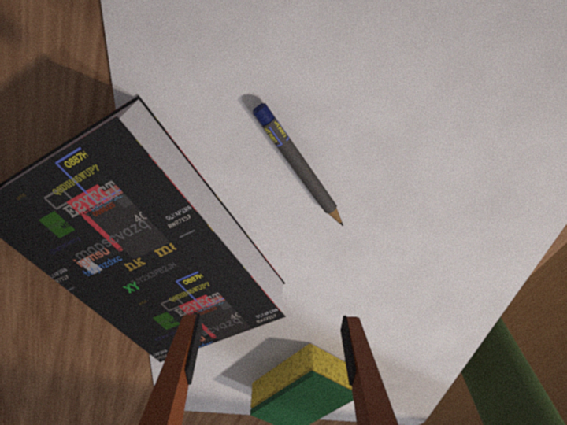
**Find out if the pen at x=296, y=160 is farther than 15 centimetres from the camera
(Y/N)**
Y

**Please compute the straight-line distance between the spot at x=432, y=218 and the pen at x=296, y=160. (in cm)**
They're about 11.6 centimetres apart.

**What's the depth of the spot at x=216, y=256 in this frame? (in cm)**
24.4 centimetres or so.

**From the viewpoint of this shot, is the book at x=138, y=234 under 10 centimetres away? (Y/N)**
N

